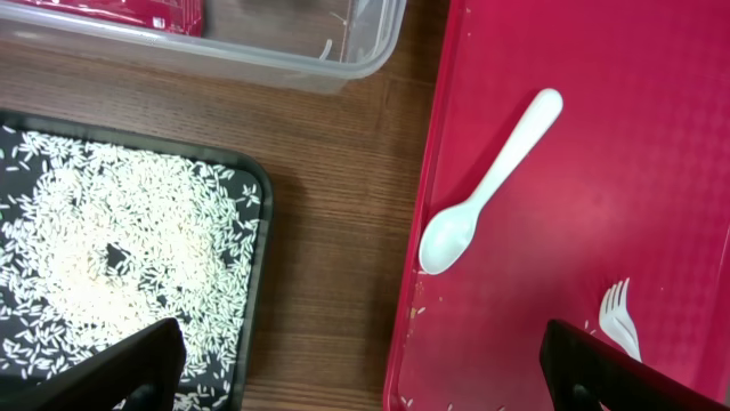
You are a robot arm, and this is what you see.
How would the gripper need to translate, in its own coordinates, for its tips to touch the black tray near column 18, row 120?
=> left by 19.9 centimeters; up by 2.4 centimeters; forward by 13.9 centimeters
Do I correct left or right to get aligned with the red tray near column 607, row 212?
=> right
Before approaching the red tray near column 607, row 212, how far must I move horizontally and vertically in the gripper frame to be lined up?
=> right by 19.1 centimeters; down by 6.0 centimeters
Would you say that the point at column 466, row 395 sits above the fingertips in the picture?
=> no
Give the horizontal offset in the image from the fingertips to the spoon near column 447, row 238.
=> right by 5.8 centimeters
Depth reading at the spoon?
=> 26.0 centimeters
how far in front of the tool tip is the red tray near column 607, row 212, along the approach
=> 18.8 centimeters
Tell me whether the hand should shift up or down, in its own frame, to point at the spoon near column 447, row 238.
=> down
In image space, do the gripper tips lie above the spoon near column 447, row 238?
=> no
